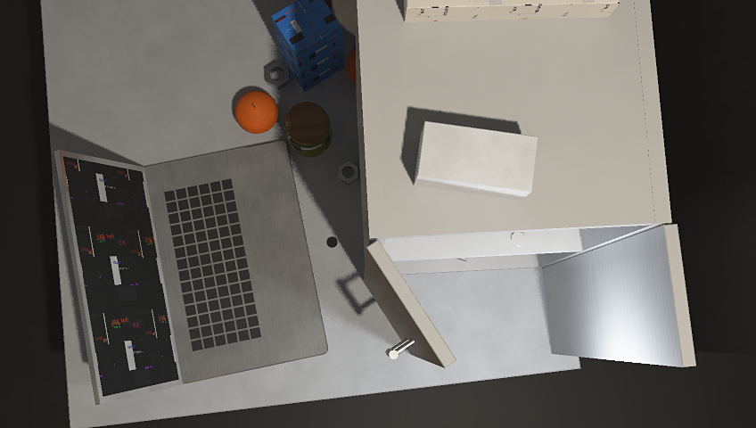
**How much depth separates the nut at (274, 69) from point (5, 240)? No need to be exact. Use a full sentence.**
The range offset of point (5, 240) beyond the nut at (274, 69) is 0.6 metres.

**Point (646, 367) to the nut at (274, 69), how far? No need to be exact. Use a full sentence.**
The segment joining point (646, 367) and the nut at (274, 69) has a length of 1.2 metres.

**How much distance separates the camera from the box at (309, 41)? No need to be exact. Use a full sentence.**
The z-distance from the camera to the box at (309, 41) is 1.3 metres.

